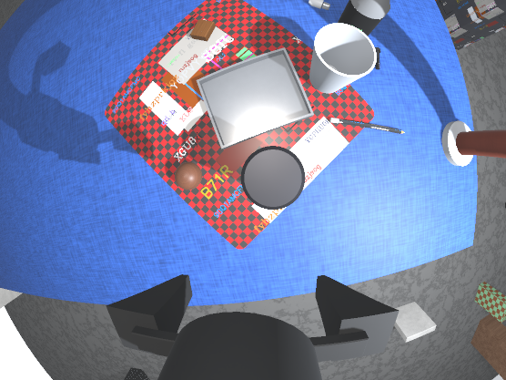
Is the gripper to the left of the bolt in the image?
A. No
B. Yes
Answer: B.
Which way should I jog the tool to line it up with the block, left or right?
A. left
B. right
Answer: A.
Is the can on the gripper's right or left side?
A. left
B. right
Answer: B.
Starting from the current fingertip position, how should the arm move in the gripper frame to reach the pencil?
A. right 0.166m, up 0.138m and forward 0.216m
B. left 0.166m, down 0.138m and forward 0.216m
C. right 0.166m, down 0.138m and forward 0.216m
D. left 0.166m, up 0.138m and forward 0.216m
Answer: A.
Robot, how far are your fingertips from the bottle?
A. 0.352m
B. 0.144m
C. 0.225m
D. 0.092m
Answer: A.
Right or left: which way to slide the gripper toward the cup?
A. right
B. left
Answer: A.
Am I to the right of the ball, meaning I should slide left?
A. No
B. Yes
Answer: B.
